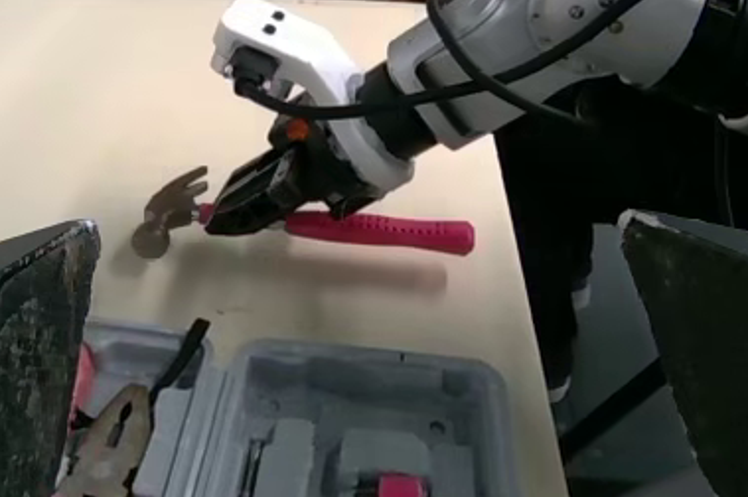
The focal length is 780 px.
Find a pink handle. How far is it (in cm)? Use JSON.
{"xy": [360, 229], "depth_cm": 41.3}
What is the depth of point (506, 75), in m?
0.32
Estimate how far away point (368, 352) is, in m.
0.34
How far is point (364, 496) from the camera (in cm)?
29.0
